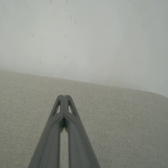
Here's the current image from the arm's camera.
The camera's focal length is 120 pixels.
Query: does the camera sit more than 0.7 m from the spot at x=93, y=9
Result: No.
